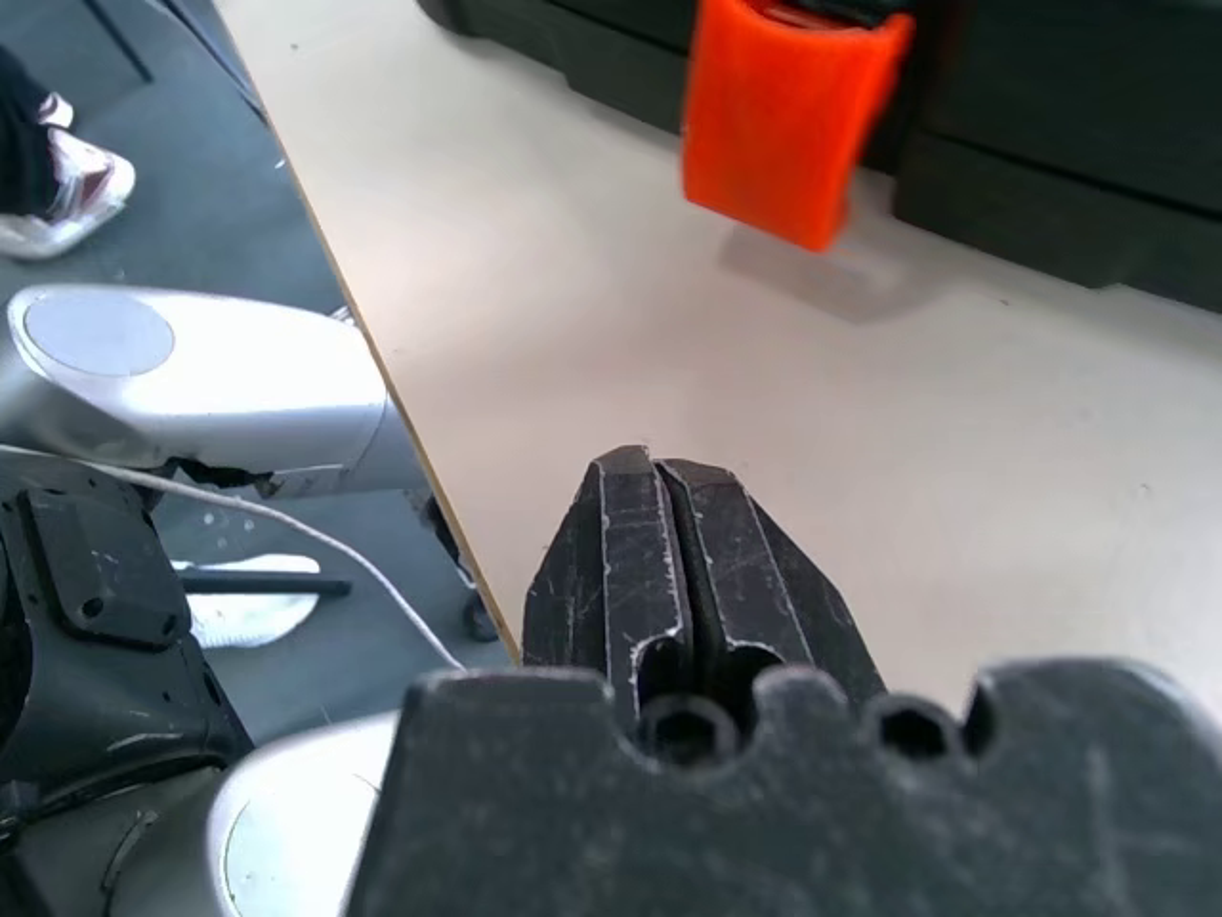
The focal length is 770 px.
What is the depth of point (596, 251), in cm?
15.5
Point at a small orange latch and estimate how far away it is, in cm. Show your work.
Location: (791, 85)
Edges: (689, 99), (867, 133)
Apparent size = sqrt((867 - 689)^2 + (133 - 99)^2) = 181 px
Physical size ≈ 2.8 cm
Depth = focal length * physical size / apparent size = 770 * 2.8 / 181 = 11.9 cm
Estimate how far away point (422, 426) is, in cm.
15.0
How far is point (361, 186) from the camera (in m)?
0.174
